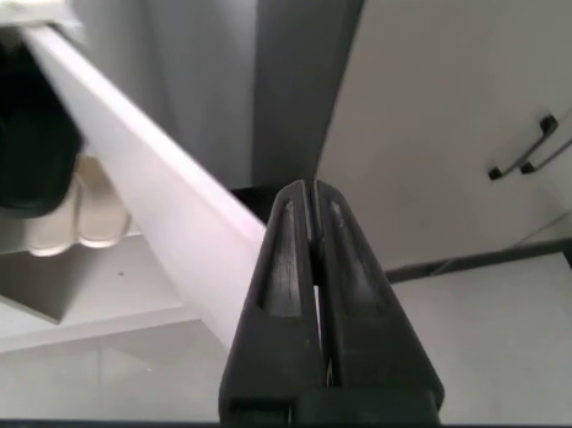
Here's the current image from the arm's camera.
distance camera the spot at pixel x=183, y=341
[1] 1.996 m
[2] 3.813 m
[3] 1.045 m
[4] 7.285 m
3
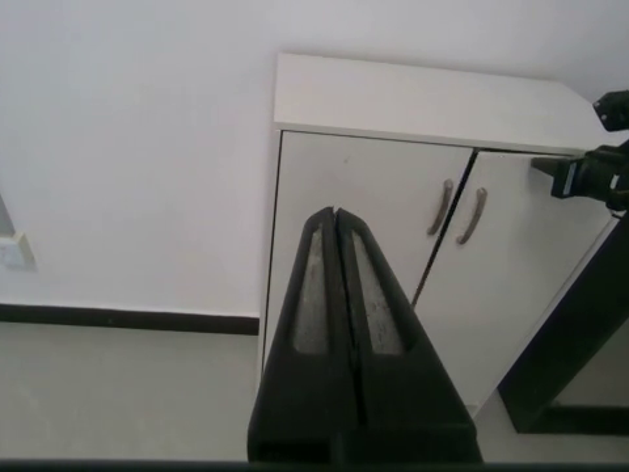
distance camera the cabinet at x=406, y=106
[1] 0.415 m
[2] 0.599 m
2
